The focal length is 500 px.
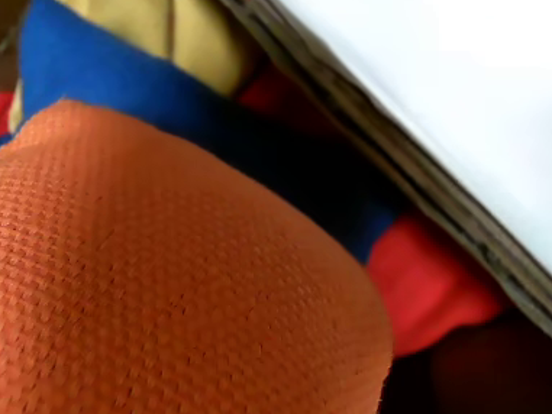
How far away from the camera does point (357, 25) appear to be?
14.8 centimetres

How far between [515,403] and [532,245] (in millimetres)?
68

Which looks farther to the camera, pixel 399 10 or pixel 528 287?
pixel 399 10

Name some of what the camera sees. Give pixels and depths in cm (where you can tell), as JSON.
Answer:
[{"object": "bright-orange bag", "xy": [76, 326]}, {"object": "open brown cardboard box", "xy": [396, 168], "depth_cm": 9.3}]

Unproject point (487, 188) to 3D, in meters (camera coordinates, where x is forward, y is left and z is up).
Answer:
(0.157, -0.061, 0.006)

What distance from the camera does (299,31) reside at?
92mm

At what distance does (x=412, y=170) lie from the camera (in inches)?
3.60

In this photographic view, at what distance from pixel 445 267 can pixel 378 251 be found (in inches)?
0.61

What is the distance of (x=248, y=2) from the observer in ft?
0.30

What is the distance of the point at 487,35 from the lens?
0.14 metres

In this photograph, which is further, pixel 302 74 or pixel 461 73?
pixel 461 73

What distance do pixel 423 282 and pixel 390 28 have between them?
71mm

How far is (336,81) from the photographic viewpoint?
0.298 feet

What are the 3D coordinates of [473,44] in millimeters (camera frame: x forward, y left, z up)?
(145, -54, 45)

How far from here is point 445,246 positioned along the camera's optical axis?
12.9 cm

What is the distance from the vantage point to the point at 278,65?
0.302ft

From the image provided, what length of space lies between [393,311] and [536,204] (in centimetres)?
5.6
